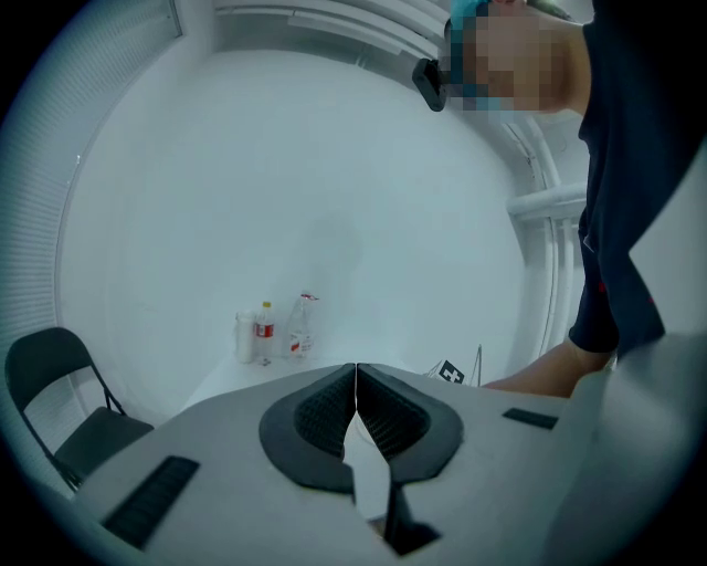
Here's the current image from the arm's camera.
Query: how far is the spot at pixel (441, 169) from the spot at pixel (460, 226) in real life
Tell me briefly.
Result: About 39.8 cm apart.
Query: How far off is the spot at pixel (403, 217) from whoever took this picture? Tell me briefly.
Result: Somewhere near 81.1 cm.
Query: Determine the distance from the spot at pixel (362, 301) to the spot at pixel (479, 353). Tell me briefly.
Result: Somewhere around 113.4 cm.
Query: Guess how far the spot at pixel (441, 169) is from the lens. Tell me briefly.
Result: The camera is 90.7 cm from the spot at pixel (441, 169).
